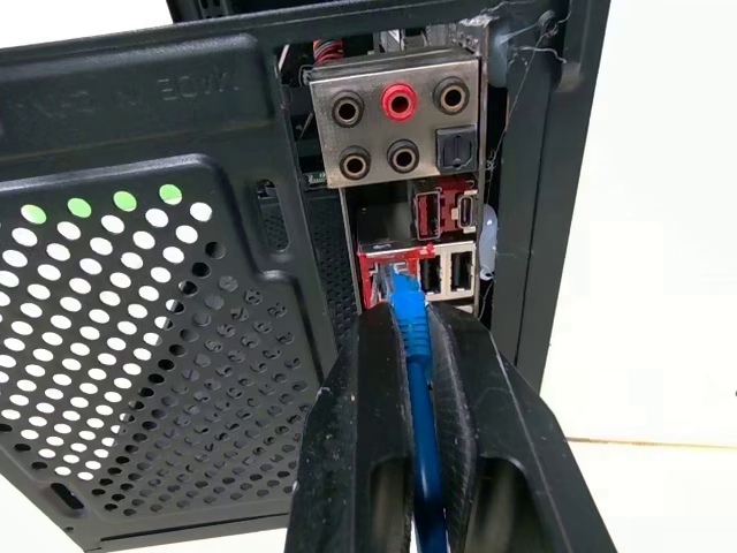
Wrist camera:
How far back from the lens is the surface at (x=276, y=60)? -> about 3.6 in
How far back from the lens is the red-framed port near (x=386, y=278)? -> about 4.8 in
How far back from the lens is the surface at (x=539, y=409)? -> about 2.5 in
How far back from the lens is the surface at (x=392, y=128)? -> about 4.1 in
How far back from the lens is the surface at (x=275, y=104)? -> about 3.8 in
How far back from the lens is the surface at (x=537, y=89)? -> about 3.9 in
